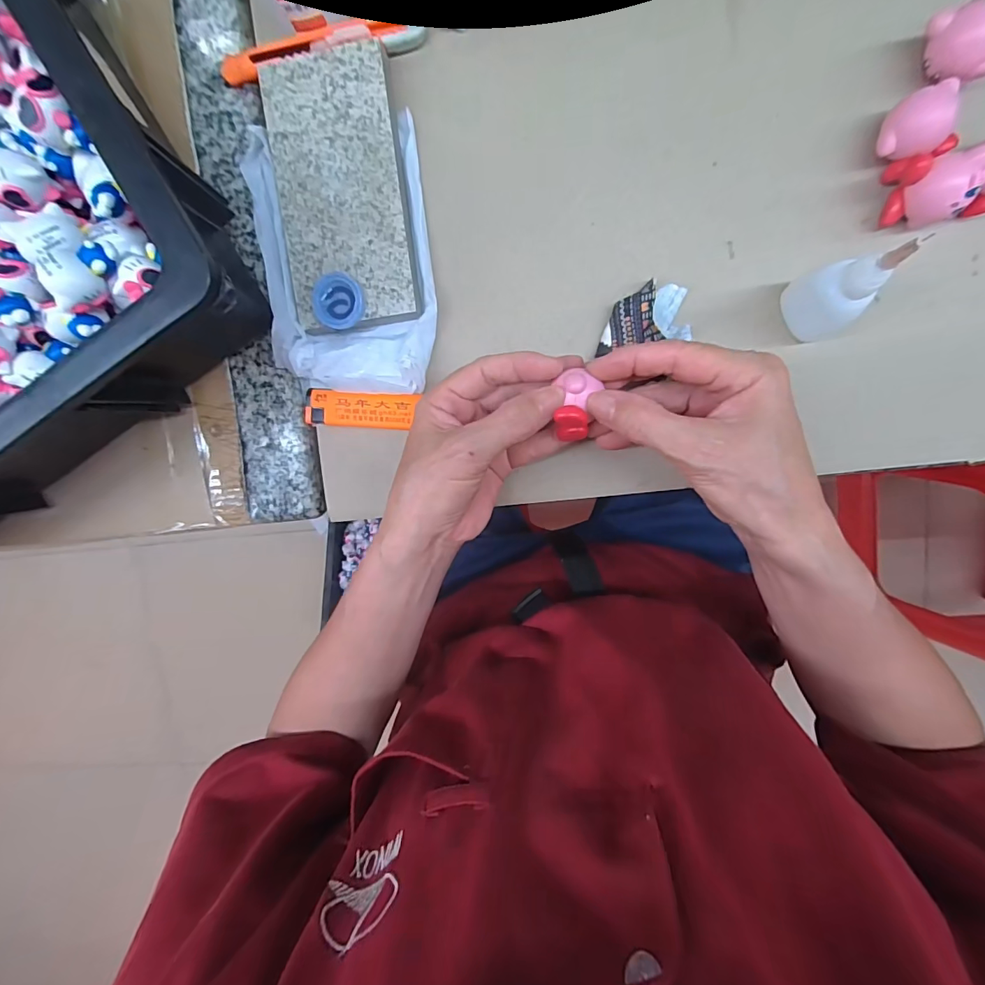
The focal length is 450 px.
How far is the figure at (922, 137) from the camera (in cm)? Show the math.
Opposite edges: (956, 79), (883, 183)
Actual span ≈ 6.5 cm
Apparent span = √((956 − 883)² + (183 − 79)²) = 127 px
Depth = focal length × actual span ÷ apparent span = 450 × 6.5 ÷ 127 = 23.0 cm
